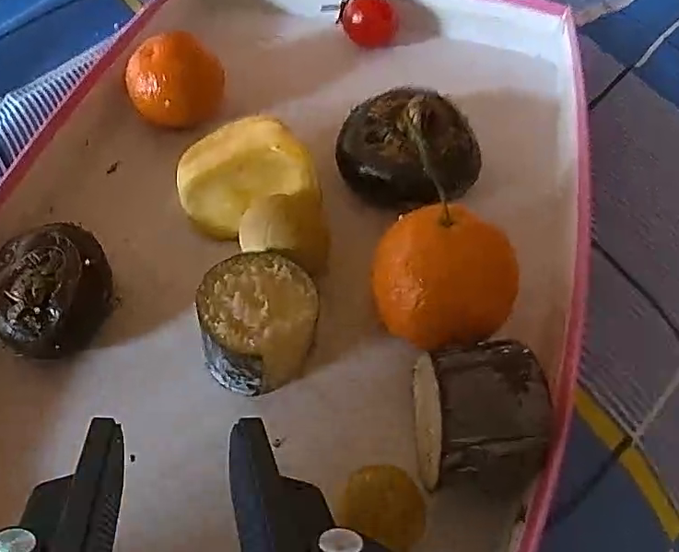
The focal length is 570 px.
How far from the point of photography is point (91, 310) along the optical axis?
0.158m

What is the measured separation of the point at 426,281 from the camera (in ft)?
0.481

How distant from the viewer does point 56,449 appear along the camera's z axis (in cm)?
14.9

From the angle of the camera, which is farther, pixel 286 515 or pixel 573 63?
pixel 573 63

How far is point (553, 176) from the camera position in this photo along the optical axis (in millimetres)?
202

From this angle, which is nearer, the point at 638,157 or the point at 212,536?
the point at 212,536

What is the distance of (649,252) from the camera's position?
191 mm

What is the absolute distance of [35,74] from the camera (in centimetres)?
25.5

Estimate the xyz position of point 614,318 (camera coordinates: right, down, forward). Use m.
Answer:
(0.096, 0.013, 0.177)

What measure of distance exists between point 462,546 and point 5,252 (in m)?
0.166

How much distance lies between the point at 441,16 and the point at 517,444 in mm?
198

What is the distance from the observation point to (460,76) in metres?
0.234

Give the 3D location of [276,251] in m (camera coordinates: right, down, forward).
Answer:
(-0.018, -0.007, 0.162)

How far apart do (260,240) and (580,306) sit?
0.310 ft

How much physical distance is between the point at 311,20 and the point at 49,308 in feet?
0.621

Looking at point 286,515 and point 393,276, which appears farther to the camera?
point 393,276

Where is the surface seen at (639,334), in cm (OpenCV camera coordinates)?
(10.5, 1.9, 17.4)

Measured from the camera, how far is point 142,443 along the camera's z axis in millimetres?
151

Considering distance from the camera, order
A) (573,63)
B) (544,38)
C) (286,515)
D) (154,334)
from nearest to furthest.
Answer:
1. (286,515)
2. (154,334)
3. (573,63)
4. (544,38)

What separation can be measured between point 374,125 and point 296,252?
0.054 m

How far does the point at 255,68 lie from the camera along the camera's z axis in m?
0.241

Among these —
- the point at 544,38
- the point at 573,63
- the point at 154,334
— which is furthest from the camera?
the point at 544,38

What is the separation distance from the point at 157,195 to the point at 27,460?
0.106 metres
